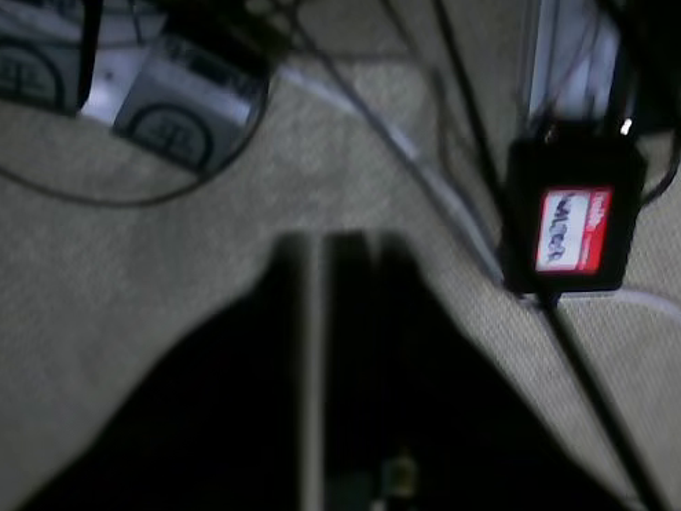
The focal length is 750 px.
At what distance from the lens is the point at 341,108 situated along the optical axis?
0.634 m

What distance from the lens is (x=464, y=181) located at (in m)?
0.668

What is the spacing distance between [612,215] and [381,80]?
216mm

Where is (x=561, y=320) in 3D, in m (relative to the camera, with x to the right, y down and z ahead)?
(0.236, 0.070, 0.798)

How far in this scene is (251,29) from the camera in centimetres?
59.5

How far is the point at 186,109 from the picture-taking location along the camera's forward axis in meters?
0.597

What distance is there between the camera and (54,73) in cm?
58.1

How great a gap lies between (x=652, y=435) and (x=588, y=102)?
1.603 feet

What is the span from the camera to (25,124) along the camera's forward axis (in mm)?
644

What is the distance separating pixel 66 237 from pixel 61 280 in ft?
0.169

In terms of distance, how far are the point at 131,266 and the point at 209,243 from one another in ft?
0.272

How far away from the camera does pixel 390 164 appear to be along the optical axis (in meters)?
0.660

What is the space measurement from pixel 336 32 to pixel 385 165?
0.404 ft

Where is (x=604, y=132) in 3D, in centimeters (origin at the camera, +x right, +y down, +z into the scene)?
(20.4, -9.4, 58.5)

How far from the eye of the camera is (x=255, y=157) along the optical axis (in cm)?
66.3

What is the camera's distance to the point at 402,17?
1.942 feet

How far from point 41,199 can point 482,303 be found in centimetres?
42.9

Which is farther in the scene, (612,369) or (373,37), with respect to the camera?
(612,369)

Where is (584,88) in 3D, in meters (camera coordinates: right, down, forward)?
(0.184, -0.125, 0.573)

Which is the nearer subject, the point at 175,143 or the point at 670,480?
the point at 175,143

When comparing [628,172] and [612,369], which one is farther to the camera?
[612,369]
